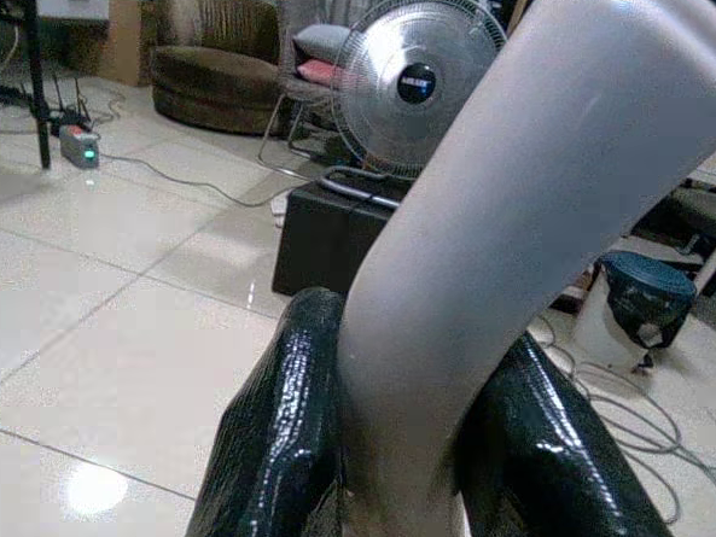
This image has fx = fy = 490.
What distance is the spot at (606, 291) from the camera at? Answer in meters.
About 1.281 meters.
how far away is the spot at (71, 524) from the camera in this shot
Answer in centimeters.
About 67.5 centimeters from the camera.
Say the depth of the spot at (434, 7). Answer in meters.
1.099 meters or so.
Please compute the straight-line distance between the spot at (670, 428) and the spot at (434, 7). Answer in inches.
Somewhere around 44.3 inches.
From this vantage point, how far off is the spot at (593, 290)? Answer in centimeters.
Roughly 134.8 centimeters from the viewpoint.
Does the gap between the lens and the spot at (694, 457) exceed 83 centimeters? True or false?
True.
